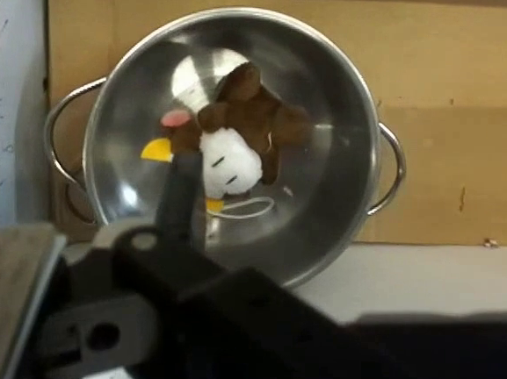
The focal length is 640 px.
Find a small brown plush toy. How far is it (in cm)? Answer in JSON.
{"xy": [271, 124], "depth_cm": 28.8}
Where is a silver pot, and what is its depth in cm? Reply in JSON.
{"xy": [286, 242], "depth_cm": 29.0}
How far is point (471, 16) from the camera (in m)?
0.317
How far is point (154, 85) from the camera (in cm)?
28.7
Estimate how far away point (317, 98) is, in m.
0.291
